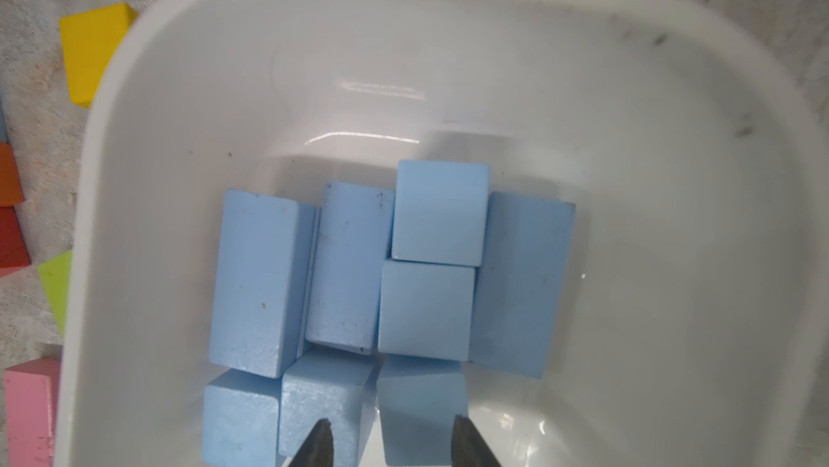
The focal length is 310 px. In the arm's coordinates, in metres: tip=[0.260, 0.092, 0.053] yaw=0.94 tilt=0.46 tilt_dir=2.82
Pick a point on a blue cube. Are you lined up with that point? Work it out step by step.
Blue cube: at (423, 406)
Spot straight below the gripper: (399, 413)
Error right in the image ≈ 0.008 m
Error up in the image ≈ 0.002 m
Image right, in the arm's axes = (cos(yaw), sin(yaw)) = (cos(0.94), sin(0.94)) = (0.590, 0.808)
Image up, in the arm's axes = (-sin(yaw), cos(yaw)) = (-0.808, 0.590)
Move = error right · image right + error up · image up = 0.008 · (0.590, 0.808) + 0.002 · (-0.808, 0.590) = (0.003, 0.008) m
New position = tip + move = (0.260, 0.092) + (0.003, 0.008) = (0.263, 0.100) m
Length of the move = √(0.003² + 0.008²) = 0.009 m
Lined up (within 0.02 m)? 0.009 < 0.02, so yes
